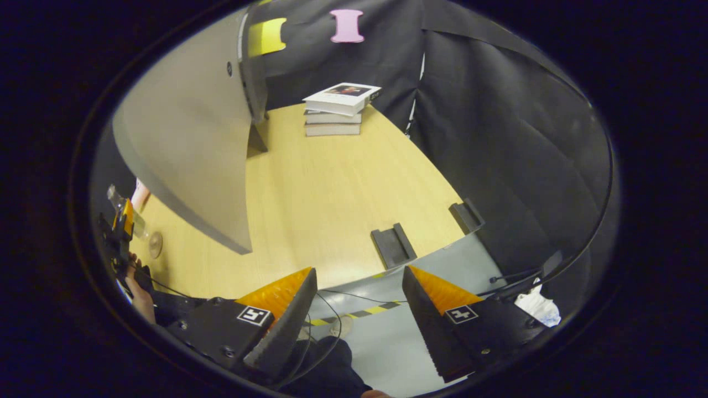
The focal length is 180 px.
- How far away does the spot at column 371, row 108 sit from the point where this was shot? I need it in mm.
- Looks like 603mm.
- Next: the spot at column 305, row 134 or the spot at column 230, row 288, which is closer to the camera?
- That would be the spot at column 230, row 288.
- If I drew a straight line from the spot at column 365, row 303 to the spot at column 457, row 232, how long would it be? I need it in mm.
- Approximately 784mm.
